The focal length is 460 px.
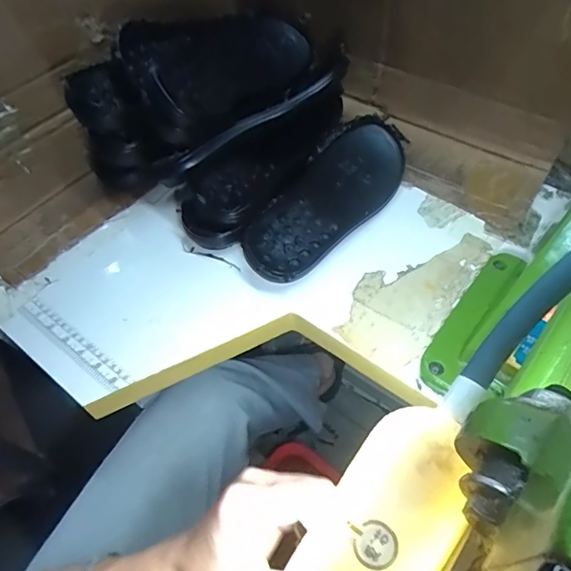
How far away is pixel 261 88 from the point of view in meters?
0.568

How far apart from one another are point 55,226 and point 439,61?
21.01 inches

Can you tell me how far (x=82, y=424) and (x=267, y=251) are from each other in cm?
94.2

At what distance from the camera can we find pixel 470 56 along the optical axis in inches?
22.19

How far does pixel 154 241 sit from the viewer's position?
0.582 meters

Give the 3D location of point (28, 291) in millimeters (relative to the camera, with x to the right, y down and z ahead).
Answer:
(-300, 7, 541)

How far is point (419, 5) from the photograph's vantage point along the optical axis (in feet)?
1.810

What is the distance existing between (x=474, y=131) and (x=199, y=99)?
1.222ft

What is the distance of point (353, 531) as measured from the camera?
123 millimetres

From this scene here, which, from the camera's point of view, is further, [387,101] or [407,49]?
[387,101]

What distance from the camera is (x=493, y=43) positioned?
535 mm

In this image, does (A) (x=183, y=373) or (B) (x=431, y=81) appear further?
(B) (x=431, y=81)

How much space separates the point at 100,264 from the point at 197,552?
391 mm

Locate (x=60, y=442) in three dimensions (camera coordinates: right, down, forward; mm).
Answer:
(-576, 402, 1182)

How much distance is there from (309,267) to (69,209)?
33.9 centimetres

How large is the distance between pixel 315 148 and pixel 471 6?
0.229m

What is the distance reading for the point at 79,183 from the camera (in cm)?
63.5

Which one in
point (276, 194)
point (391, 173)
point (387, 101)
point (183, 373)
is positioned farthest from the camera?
point (387, 101)

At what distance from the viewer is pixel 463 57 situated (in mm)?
570

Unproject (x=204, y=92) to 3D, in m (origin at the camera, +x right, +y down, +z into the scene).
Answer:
(-0.087, -0.207, 0.496)

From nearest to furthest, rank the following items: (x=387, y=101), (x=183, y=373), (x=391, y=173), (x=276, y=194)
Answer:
(x=183, y=373)
(x=276, y=194)
(x=391, y=173)
(x=387, y=101)

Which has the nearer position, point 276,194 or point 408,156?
point 276,194

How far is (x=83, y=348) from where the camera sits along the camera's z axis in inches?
19.36
